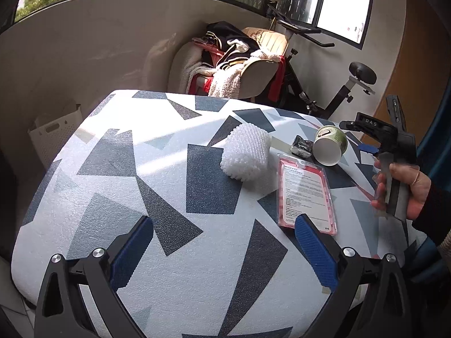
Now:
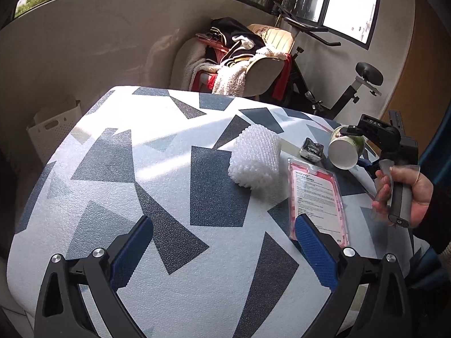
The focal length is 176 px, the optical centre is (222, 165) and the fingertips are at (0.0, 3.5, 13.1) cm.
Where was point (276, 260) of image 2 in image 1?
[266, 245]
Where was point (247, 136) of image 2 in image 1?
[237, 133]
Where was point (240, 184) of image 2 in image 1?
[232, 177]
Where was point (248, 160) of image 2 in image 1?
[238, 153]
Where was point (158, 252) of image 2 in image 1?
[157, 236]
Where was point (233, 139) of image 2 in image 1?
[226, 137]
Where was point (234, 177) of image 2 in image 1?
[226, 170]
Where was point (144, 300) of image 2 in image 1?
[144, 280]
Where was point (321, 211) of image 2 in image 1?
[309, 201]
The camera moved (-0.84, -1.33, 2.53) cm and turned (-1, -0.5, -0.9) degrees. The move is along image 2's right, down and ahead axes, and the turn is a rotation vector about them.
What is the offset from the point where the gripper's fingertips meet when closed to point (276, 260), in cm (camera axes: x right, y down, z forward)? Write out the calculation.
Match in image 1: (266, 245)
Lens distortion: too large to triangulate
Estimated depth ≈ 17.7 cm
Right of the camera ≈ 6.3 cm
Down from the camera ≈ 11.2 cm
From the fingertips = (right, down, depth) − fingertips = (6.3, 11.2, 17.7) − (0.0, 3.5, 13.1) = (6.3, 7.7, 4.6) cm
Would closing now pinch that exact spot? no
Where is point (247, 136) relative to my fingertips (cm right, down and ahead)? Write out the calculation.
Match in image 1: (237, 133)
Lens distortion: small
Corrected for the turn = (237, 133) rotated by (1, 0.5, 0.9) degrees = (239, 130)
Parallax in x = 239 − 247 = -8 px, too small to triangulate
Estimated depth ≈ 25.5 cm
Right of the camera ≈ 3.6 cm
Down from the camera ≈ -4.4 cm
From the fingertips = (right, down, depth) − fingertips = (3.6, -4.4, 25.5) − (0.0, 3.5, 13.1) = (3.6, -7.9, 12.4) cm
Would closing now pinch that exact spot? no
